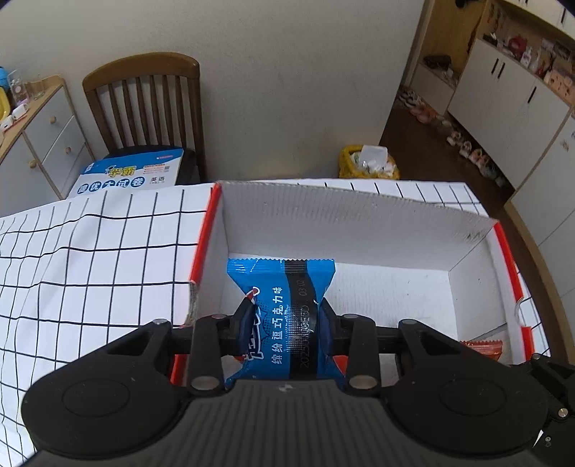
The picture puts the blue foil snack packet located at [284, 309] at a depth of 0.131 m.
The straight-line distance between the blue foil snack packet located at [284, 309] and the surface at [412, 78] is 2.953 m.
The black-and-white grid tablecloth located at [90, 252] sits 0.268 m from the camera.
The actual distance between the black-and-white grid tablecloth located at [90, 252] and the surface at [150, 264] is close to 0.091 m.
